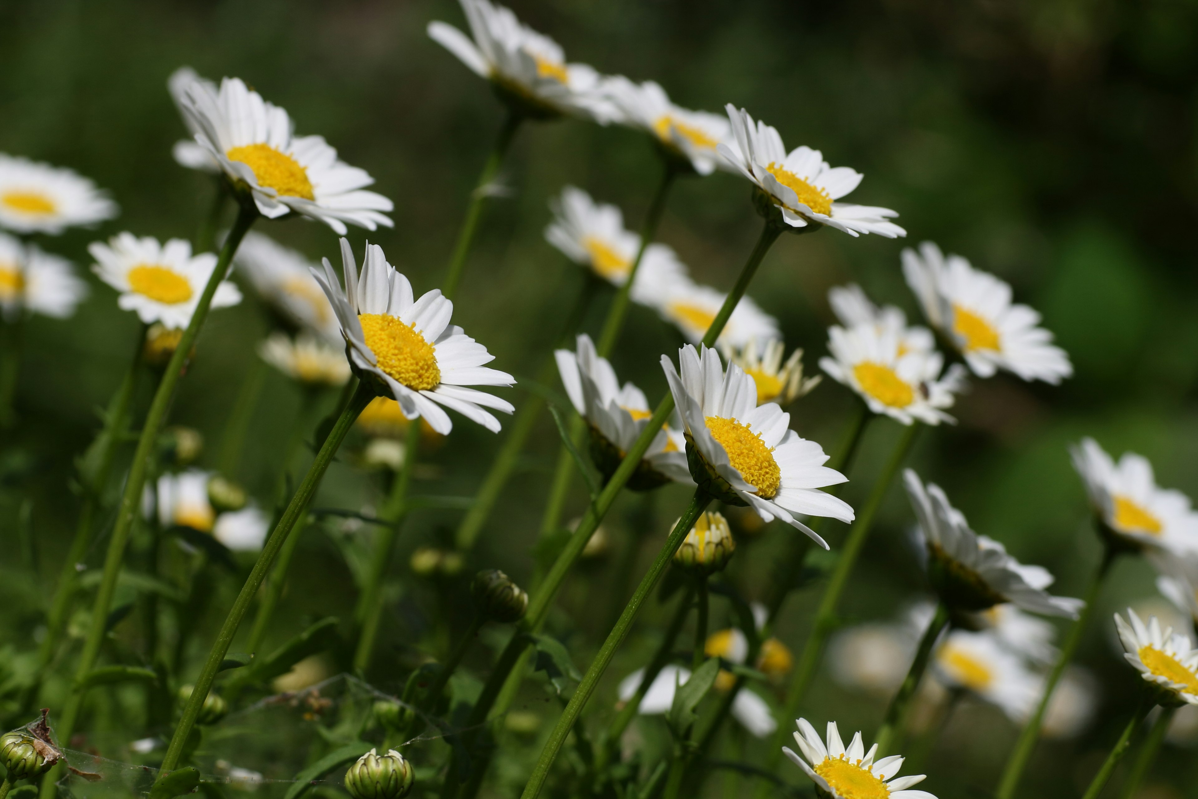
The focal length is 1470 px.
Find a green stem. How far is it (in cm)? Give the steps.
Pixel: (259, 573)
Edge pixels: (158, 777), (363, 386)
Size in the image = √((363 − 158)² + (777 − 386)²) = 441 px
Real size ≈ 5.0 cm
Distance = focal length × real size / size in the image = 1470 × 5.0 / 441 = 16.7 cm
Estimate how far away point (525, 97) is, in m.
0.24
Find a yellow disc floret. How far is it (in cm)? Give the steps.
Pixel: (401, 351)
Edge pixels: (361, 314), (436, 386)
Size in the image = √((436 − 361)² + (386 − 314)²) = 104 px
Real size ≈ 1.2 cm
Distance = focal length × real size / size in the image = 1470 × 1.2 / 104 = 17.0 cm
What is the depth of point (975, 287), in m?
0.26
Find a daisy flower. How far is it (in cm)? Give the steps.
Pixel: (280, 159)
Edge pixels: (185, 95), (388, 227)
Size in the image = √((388 − 185)² + (227 − 95)²) = 242 px
Real size ≈ 3.3 cm
Distance = focal length × real size / size in the image = 1470 × 3.3 / 242 = 20.0 cm
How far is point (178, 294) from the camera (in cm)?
22.4
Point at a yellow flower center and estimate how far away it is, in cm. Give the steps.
Pixel: (275, 169)
Edge pixels: (232, 148), (314, 195)
Size in the image = √((314 − 232)² + (195 − 148)²) = 95 px
Real size ≈ 1.3 cm
Distance = focal length × real size / size in the image = 1470 × 1.3 / 95 = 20.1 cm
